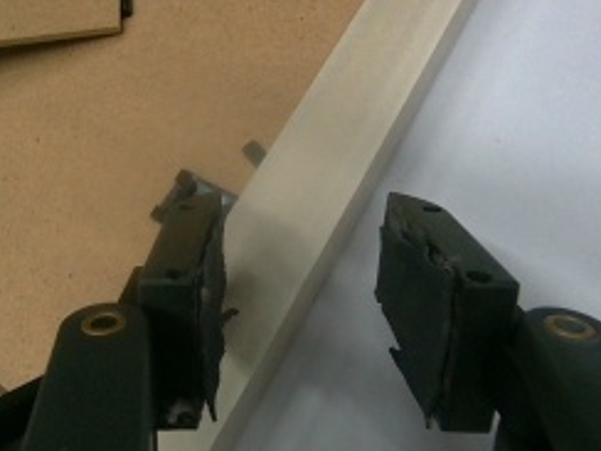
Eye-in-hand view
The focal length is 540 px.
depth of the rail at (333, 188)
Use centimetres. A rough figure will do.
about 12 cm
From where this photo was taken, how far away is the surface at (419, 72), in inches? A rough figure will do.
about 5 in
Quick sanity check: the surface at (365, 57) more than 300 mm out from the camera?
nope
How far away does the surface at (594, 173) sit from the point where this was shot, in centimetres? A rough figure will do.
about 13 cm
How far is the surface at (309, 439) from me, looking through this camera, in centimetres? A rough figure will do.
about 11 cm
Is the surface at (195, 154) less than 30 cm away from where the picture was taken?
yep
